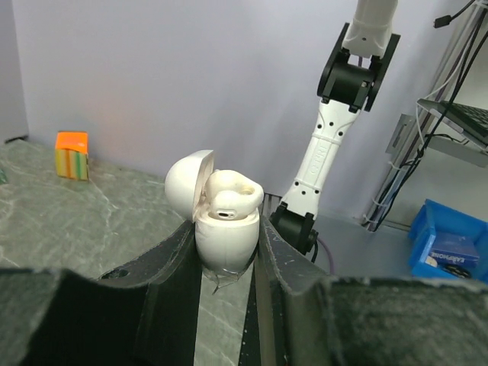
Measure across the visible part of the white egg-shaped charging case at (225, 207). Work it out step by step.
Real size ≈ 3.0 cm
Opposite edges: (195, 224), (261, 188)
Apparent size = √((261 − 195)² + (224 − 188)²) = 75 px
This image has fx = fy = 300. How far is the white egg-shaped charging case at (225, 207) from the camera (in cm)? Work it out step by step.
Depth = focal length × real size / apparent size = 300 × 3.0 / 75 = 12.0 cm
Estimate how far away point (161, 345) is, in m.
0.070
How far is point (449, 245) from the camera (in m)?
0.711
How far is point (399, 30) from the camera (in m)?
0.628
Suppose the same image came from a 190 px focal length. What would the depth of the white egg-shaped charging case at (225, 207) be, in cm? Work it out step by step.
Depth = focal length × real size / apparent size = 190 × 3.0 / 75 = 7.6 cm
